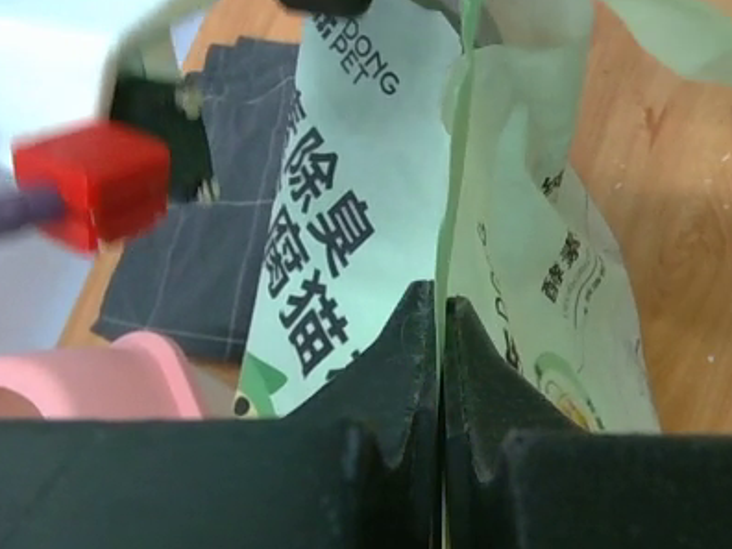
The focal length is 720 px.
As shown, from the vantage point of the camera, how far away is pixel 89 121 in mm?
130

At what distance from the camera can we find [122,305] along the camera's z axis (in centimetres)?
58.4

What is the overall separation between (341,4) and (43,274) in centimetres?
62.0

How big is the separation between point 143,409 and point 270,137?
220 mm

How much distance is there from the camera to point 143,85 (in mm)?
135

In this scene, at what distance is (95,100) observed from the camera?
12.8cm

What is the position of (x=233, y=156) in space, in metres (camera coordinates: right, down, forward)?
(-0.098, -0.089, 0.549)

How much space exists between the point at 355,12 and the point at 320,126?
0.059 m

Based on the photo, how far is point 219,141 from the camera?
0.570 meters

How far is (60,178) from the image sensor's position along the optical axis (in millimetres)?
123

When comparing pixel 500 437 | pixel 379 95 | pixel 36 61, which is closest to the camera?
pixel 500 437

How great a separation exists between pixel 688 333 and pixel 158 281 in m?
0.393

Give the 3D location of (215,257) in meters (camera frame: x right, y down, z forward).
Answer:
(-0.106, -0.013, 0.530)

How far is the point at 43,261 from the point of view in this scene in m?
0.699

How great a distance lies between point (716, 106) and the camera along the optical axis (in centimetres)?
33.0

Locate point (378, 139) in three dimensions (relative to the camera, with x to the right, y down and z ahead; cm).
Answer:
(0.4, -3.9, 20.6)

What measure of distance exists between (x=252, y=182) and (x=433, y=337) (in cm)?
42.9

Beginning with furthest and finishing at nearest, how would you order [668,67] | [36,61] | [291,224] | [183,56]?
[183,56] → [668,67] → [291,224] → [36,61]

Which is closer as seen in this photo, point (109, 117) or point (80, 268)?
point (109, 117)

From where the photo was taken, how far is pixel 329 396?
9.1 cm

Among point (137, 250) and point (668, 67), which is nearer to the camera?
point (668, 67)

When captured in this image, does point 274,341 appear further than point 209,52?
No
